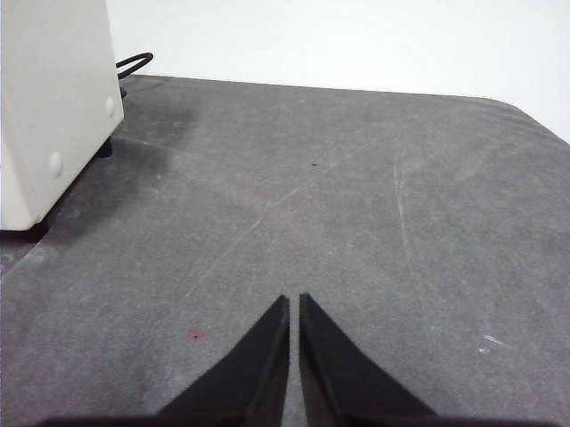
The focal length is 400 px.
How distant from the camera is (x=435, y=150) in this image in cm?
50.8

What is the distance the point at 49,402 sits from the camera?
0.674ft

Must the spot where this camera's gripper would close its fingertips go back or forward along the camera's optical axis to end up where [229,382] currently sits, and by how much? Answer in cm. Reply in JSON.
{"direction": "back", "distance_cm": 4.8}

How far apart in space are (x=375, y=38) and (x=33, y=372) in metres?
0.62

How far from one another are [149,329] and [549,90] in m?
0.74

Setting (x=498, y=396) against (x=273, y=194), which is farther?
(x=273, y=194)

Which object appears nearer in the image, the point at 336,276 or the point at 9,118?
the point at 9,118

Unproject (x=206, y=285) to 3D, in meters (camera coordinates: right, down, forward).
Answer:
(-0.060, 0.051, 0.283)

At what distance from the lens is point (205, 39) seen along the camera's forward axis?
64.2 centimetres

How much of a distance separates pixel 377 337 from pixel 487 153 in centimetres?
35.6

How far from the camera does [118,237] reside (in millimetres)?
318

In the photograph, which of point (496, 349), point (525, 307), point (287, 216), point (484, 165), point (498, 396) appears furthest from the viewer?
point (484, 165)

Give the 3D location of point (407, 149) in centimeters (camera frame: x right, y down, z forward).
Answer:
(14.4, -7.8, 50.4)

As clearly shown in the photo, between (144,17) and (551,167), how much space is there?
0.61m

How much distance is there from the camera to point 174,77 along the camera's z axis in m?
0.67

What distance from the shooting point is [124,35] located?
635mm

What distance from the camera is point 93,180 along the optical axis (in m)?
0.38

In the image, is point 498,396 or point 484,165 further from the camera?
point 484,165

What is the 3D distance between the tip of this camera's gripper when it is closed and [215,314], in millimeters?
152

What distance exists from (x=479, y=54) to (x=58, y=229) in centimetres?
65.3

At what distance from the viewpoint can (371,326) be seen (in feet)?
0.86

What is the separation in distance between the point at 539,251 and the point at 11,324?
0.40 metres

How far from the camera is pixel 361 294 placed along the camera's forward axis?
0.945ft

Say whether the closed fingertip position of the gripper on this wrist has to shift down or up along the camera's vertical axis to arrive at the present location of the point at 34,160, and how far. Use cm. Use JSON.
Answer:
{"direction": "up", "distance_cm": 6.4}

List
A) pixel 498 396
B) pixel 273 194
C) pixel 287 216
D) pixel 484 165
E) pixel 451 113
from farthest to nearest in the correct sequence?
pixel 451 113 > pixel 484 165 > pixel 273 194 > pixel 287 216 > pixel 498 396

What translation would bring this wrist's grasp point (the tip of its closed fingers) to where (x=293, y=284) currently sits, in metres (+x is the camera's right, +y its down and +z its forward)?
(0.000, 0.023, 0.167)

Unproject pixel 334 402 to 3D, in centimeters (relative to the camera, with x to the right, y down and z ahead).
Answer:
(0.7, 3.3, 6.9)
